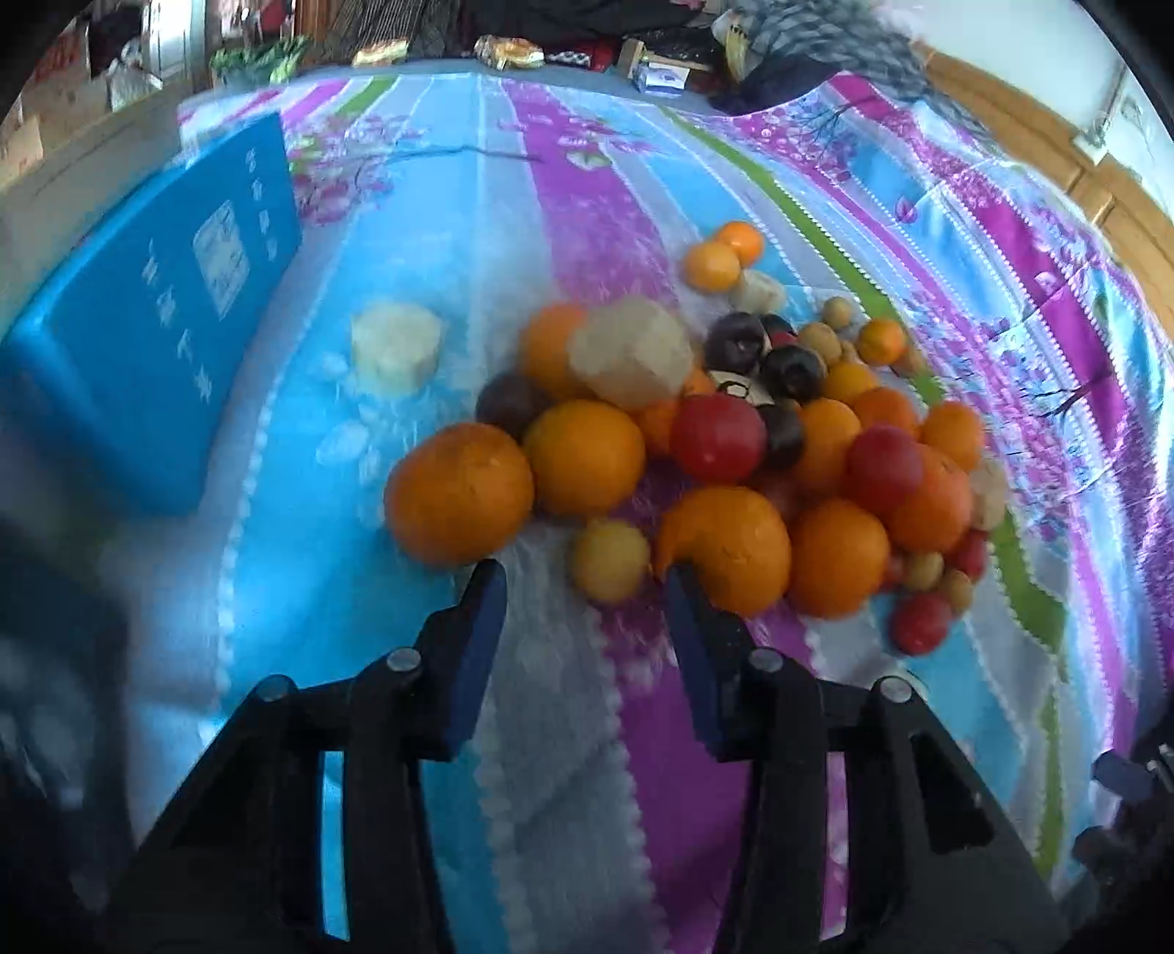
<question>Depth of the pale chunk @ (396, 345) from the viewer (inches)? Number only.</question>
<answer>5.5</answer>
<question>Locate a small yellow fruit and estimate the distance from the camera (inches).</question>
<answer>(610, 559), 4.8 inches</answer>
<question>To pick up the large orange @ (458, 503), how wide is it across (inches)? Number only.</question>
<answer>1.6</answer>
